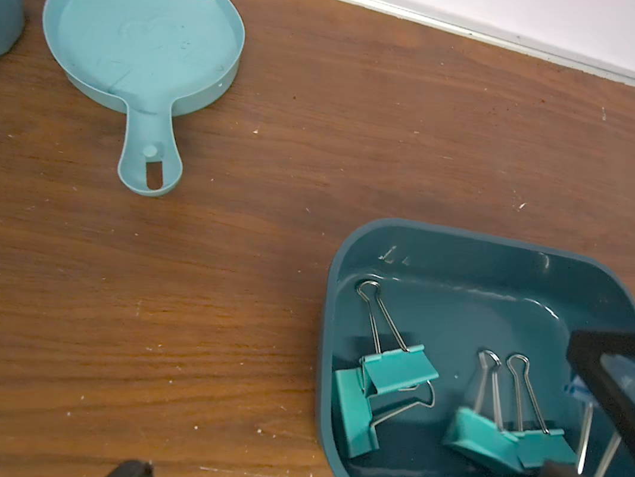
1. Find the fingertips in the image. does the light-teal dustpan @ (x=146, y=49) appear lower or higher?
higher
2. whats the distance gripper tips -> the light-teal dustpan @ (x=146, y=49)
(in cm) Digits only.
33.7
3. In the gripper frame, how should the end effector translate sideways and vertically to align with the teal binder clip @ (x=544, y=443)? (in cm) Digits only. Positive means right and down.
[15.5, 18.0]
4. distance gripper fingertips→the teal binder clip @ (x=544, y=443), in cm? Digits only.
27.7
